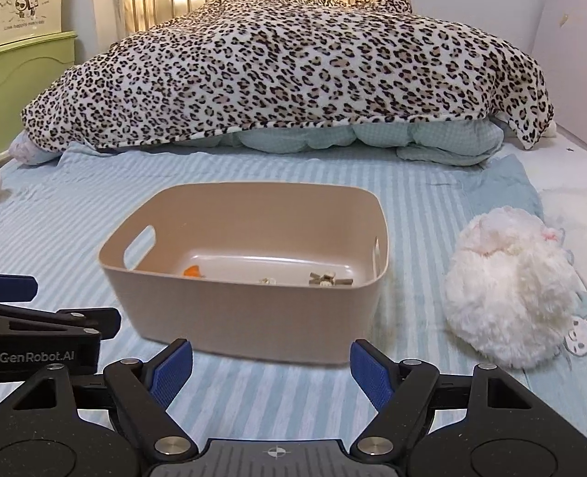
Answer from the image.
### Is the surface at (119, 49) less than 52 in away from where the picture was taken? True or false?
true

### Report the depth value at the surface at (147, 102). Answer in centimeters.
~80.3 cm

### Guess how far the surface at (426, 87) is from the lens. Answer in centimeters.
~66.4 cm

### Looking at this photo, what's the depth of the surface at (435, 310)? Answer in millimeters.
~387 mm

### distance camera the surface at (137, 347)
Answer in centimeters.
~34.9 cm

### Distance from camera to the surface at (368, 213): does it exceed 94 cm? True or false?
false

